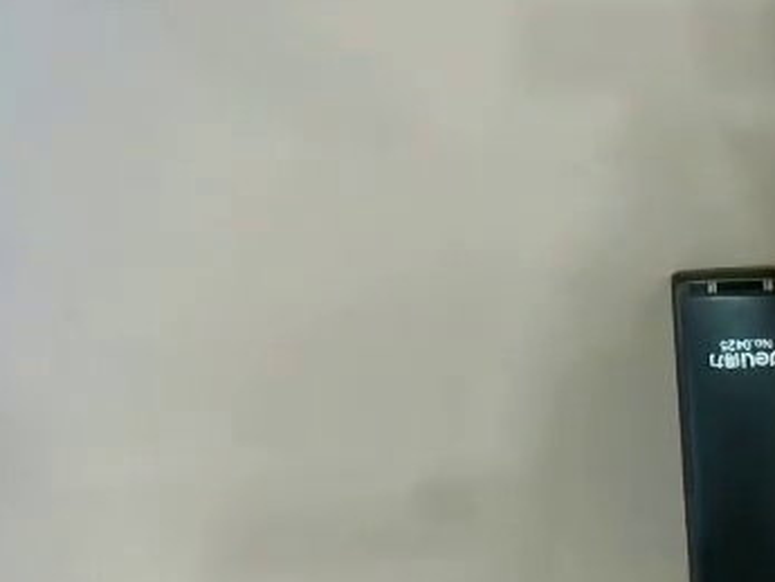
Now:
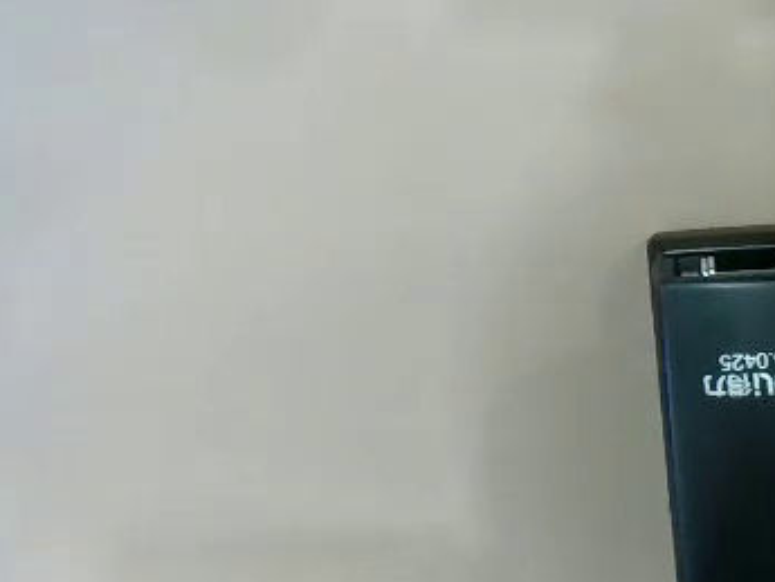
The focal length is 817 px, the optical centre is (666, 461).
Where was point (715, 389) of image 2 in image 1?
[716, 363]
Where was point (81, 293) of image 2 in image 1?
[226, 295]
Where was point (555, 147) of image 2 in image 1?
[606, 206]
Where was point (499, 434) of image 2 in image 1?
[555, 413]
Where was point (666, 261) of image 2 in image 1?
[684, 287]
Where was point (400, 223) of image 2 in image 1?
[492, 255]
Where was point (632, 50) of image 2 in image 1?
[660, 140]
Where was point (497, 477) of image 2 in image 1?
[552, 446]
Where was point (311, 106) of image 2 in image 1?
[429, 167]
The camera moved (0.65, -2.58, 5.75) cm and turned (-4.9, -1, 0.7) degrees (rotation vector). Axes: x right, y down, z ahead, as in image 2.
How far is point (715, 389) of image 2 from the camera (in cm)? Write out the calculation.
In image 1: (716, 363)
Lens distortion: small
Corrected for the turn = (716, 363) rotated by (4.9, 1, -0.7) degrees = (729, 290)
Shift in y = 290 - 389 = -99 px
Pixels from centre = 290 - 461 = -171 px
Depth = (focal length · move down - pixels from centre · move ahead) / shift = (817 · (-2.58) - (-171) · 5.75) / (-99) = (-2107.86 - (-983.25)) / (-99) = -1124.61 / (-99) = 11.4 cm
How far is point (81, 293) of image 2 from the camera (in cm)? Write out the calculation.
In image 1: (226, 295)
Lens distortion: too large to triangulate
Estimated depth ≈ 14.3 cm
